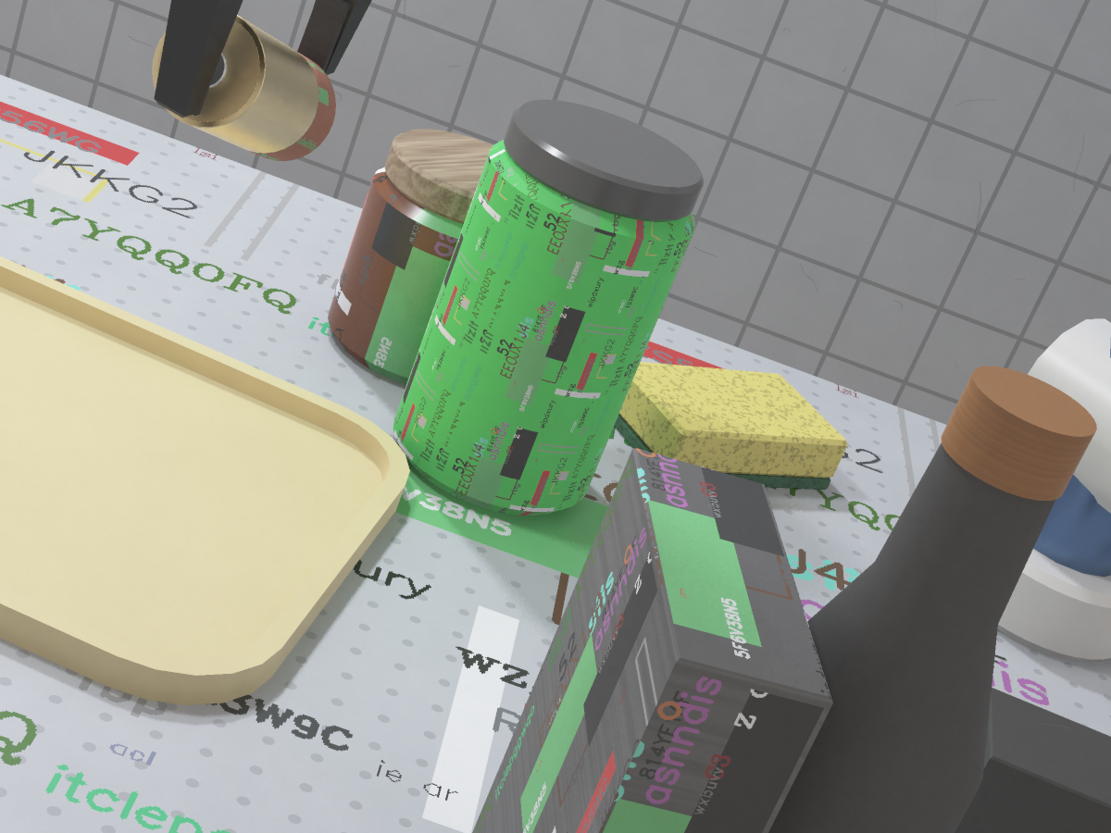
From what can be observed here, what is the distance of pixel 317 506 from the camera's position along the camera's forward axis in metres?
0.757

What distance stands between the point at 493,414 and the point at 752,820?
1.179 feet

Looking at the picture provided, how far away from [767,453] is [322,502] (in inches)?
9.18

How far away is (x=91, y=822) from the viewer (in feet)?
1.862

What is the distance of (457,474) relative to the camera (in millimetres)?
797

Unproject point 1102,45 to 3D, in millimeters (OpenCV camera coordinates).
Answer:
(310, -210, 1130)

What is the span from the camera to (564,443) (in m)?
0.793

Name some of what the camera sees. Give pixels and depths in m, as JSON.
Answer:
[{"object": "bottle", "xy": [934, 618], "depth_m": 0.454}, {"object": "sponge", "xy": [730, 424], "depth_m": 0.896}]

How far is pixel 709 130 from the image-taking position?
1172mm

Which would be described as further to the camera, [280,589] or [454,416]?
[454,416]

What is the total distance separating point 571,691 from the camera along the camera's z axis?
0.496 m

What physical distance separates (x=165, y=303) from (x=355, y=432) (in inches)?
4.80

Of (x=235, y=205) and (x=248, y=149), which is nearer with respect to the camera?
(x=248, y=149)

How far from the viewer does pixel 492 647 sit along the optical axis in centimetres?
71.9

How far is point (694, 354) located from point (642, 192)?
28.8cm

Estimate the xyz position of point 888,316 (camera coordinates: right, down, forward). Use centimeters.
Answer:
(20.2, -6.1, 120.9)

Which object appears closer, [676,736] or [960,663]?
[676,736]

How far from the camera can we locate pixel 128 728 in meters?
0.609
